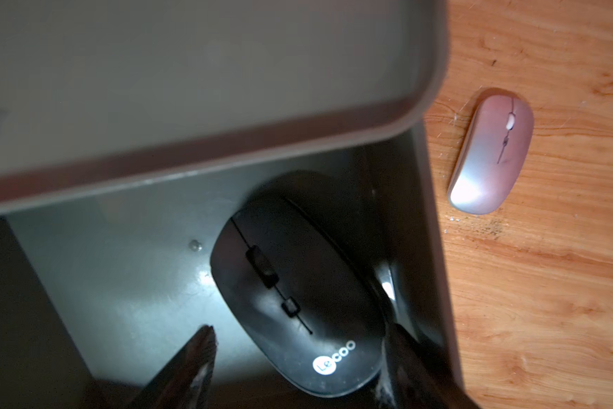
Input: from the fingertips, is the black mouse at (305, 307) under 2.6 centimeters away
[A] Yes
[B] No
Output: [A]
